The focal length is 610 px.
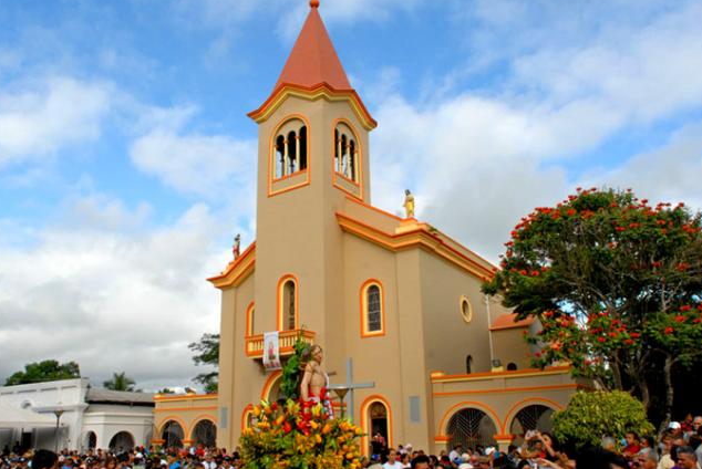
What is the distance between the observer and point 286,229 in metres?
23.3

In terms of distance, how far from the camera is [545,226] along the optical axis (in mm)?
18266

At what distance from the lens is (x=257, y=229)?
24.1 metres

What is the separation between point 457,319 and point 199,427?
471 inches

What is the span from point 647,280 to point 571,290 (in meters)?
2.03

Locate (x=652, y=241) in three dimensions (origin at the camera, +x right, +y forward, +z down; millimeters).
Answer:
(8162, 16563, 203)

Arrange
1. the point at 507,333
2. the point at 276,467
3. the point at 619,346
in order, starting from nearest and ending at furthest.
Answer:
the point at 276,467
the point at 619,346
the point at 507,333

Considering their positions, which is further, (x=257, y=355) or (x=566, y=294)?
(x=257, y=355)

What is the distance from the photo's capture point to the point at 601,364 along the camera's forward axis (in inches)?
656

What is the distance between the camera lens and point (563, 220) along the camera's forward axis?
707 inches

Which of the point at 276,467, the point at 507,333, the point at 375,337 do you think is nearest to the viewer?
the point at 276,467

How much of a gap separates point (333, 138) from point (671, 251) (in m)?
12.7

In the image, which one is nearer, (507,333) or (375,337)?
(375,337)

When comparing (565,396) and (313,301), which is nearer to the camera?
(565,396)

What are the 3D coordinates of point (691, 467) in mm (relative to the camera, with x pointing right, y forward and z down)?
(3561, 6328, 2441)

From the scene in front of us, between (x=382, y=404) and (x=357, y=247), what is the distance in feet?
19.1

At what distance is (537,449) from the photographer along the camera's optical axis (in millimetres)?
8415

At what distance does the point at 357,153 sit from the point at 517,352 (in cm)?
1122

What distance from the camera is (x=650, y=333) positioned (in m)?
15.9

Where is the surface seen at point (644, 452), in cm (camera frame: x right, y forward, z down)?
(330, 678, 246)

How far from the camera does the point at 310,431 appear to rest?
802cm

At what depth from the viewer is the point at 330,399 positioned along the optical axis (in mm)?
11221

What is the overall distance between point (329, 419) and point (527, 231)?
12085 millimetres
